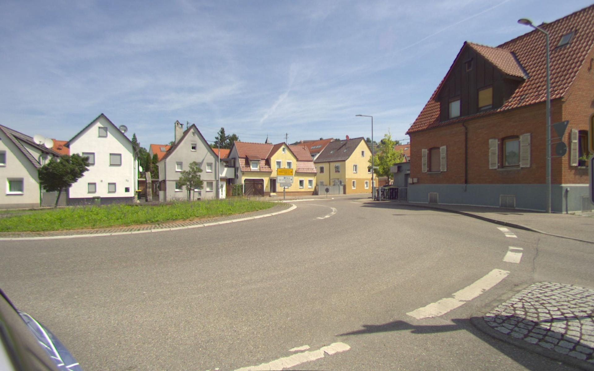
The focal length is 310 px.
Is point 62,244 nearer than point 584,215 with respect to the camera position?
Yes

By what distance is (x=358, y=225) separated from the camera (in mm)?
9260

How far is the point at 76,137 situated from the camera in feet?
101

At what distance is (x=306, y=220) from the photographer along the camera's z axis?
1008 cm

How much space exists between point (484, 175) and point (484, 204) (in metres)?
1.45

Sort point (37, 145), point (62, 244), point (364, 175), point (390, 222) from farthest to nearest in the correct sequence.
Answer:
1. point (364, 175)
2. point (37, 145)
3. point (390, 222)
4. point (62, 244)

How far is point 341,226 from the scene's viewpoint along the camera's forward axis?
9.10 meters

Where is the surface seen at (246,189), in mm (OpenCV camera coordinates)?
(-6119, 678, 41092)

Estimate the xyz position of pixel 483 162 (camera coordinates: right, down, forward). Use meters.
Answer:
(10.03, -1.14, 16.18)

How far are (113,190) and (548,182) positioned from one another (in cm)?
3526

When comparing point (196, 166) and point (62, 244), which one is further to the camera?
point (196, 166)

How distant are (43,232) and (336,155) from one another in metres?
46.3

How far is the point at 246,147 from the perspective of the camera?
4322 cm

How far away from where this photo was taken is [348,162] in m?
49.7

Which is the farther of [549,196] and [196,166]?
[196,166]

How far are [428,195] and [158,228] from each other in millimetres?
16672

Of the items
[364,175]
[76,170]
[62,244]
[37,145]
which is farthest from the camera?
[364,175]

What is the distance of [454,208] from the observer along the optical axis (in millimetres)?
14730

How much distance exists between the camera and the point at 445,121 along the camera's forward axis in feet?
60.2

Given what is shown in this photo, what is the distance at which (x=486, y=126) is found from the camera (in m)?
16.0

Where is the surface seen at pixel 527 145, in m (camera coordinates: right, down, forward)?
(10.72, -1.74, 14.10)

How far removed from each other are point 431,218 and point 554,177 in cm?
667

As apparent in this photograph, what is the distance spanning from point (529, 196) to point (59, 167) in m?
31.6
